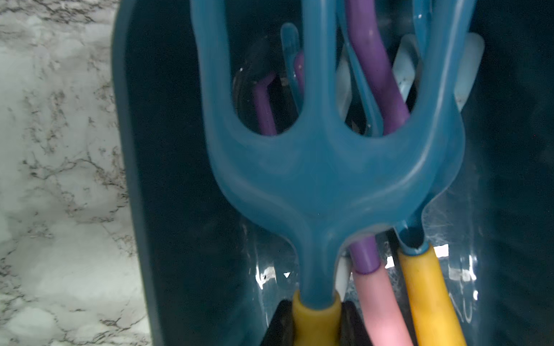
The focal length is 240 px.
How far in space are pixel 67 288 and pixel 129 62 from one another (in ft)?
0.601

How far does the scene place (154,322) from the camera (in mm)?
104

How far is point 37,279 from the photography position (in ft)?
0.667

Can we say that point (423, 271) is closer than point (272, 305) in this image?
Yes

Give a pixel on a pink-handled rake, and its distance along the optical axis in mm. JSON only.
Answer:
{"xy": [384, 328], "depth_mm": 107}

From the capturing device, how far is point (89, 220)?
18.6 cm

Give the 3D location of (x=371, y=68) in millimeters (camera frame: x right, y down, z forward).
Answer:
(36, -36, 86)

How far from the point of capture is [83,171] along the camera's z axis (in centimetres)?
18.4

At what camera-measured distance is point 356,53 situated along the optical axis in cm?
8.7

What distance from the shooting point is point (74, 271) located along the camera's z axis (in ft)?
0.637

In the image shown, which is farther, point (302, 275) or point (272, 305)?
point (272, 305)

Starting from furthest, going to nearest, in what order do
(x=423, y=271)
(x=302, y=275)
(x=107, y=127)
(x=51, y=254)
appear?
(x=51, y=254), (x=107, y=127), (x=423, y=271), (x=302, y=275)

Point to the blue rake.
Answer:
[317, 179]

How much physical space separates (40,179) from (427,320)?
256 millimetres

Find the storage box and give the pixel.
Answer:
(168, 143)

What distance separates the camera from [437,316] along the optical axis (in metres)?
0.104

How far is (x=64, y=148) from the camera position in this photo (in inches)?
7.30

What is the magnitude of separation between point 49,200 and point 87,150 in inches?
1.82

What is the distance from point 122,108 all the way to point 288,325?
8.8 cm

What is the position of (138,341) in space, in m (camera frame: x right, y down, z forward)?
(-0.096, 0.112, 0.186)
